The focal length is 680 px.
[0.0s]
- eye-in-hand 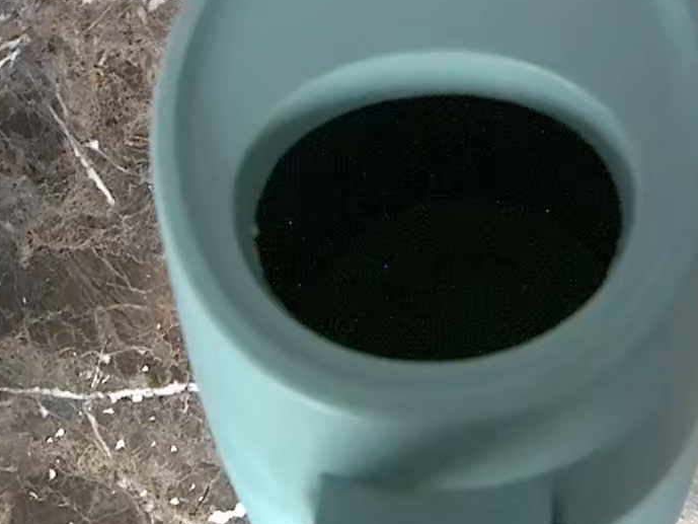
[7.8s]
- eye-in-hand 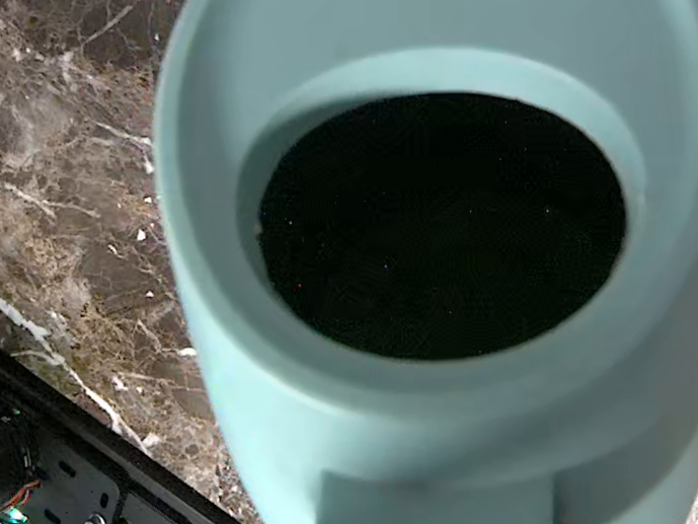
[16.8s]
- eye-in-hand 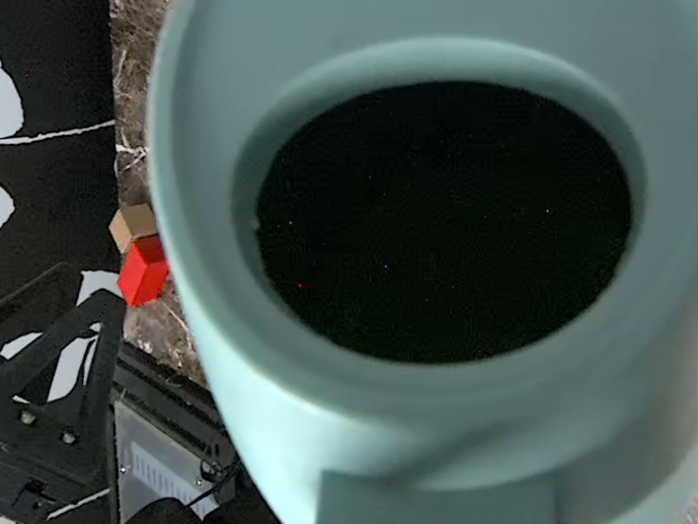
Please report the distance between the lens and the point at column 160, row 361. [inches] It's 28.3 inches away.
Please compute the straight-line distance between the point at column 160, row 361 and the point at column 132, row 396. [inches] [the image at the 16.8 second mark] Just about 2.7 inches.
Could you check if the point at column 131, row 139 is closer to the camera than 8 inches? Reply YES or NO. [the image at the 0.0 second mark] NO.
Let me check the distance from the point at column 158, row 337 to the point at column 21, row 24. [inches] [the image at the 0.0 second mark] About 9.2 inches apart.
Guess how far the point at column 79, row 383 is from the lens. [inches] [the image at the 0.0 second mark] It's 20.6 inches away.
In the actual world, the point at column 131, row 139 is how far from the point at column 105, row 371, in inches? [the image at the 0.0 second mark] Estimated: 6.0 inches.
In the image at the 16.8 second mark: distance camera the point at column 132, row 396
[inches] Roughly 29.9 inches.
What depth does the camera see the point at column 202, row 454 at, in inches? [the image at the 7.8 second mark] Looks like 18.8 inches.
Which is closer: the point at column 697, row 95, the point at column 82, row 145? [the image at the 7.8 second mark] The point at column 697, row 95, I think.
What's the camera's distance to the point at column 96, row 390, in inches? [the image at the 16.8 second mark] Maybe 14.2 inches.
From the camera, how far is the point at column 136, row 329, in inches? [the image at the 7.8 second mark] 18.8 inches.
